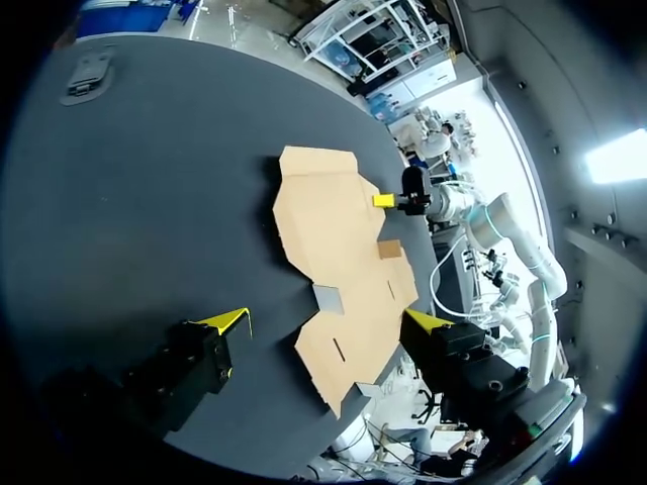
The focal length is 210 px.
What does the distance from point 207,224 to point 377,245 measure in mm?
320

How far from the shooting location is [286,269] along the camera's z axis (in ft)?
0.817

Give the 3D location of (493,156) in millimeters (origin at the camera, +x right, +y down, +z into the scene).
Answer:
(3732, -1794, 3387)

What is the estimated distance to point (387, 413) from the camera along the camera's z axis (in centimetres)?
150.4

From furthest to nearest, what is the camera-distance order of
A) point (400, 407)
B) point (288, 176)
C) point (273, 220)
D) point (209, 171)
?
point (400, 407) → point (288, 176) → point (273, 220) → point (209, 171)

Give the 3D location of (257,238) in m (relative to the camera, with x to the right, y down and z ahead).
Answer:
(-0.076, 0.002, 0.231)

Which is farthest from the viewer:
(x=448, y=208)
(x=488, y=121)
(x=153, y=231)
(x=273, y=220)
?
(x=488, y=121)

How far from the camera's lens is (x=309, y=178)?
1.052ft

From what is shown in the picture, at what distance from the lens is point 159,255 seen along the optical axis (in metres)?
0.147

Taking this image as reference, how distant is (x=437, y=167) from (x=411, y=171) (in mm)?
4205

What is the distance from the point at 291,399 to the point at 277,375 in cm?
4.0

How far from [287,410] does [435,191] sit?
0.507 meters

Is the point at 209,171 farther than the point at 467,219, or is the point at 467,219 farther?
the point at 467,219

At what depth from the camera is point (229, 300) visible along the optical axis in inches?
7.37

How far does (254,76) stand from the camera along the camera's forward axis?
293 millimetres

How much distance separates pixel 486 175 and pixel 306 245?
5057 millimetres

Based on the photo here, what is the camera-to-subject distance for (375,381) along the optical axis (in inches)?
11.86

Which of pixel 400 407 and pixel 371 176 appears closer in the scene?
pixel 371 176

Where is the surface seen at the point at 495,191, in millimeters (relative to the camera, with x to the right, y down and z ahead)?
(3744, -1000, 3517)

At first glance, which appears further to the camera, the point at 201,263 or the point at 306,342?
the point at 306,342

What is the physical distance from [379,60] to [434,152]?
186.3 cm

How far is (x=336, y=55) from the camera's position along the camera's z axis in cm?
222.5

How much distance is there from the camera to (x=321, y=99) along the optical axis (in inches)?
17.49
